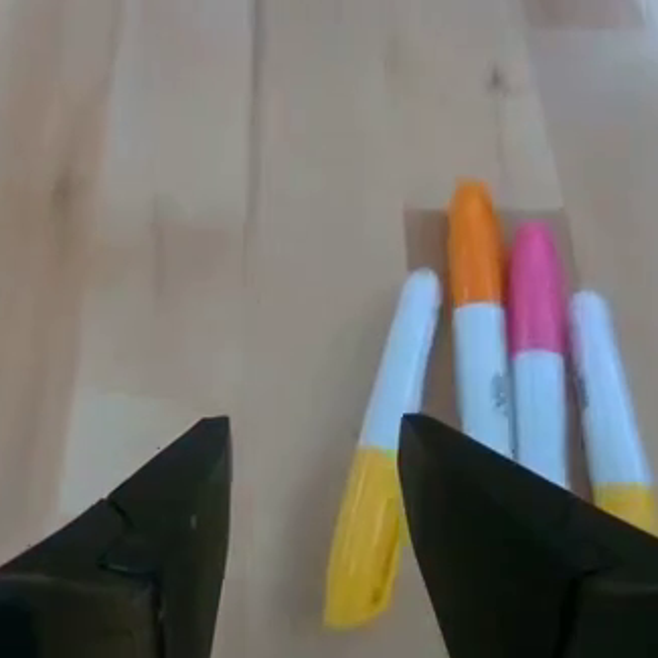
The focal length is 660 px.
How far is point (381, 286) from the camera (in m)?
0.176
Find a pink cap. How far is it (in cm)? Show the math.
Pixel: (537, 320)
Edge pixels: (511, 287), (561, 287)
Size in the image = 561 - 511 = 50 px
Physical size ≈ 1.3 cm
Depth = focal length · physical size / size in the image = 660 · 1.3 / 50 = 17.2 cm
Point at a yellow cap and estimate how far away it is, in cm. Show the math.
Pixel: (367, 533)
Edge pixels: (353, 627), (382, 449)
Size in the image = √((382 - 353)² + (627 - 449)²) = 180 px
Physical size ≈ 3.8 cm
Depth = focal length · physical size / size in the image = 660 · 3.8 / 180 = 13.9 cm
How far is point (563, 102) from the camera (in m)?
0.204
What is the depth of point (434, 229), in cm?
18.3
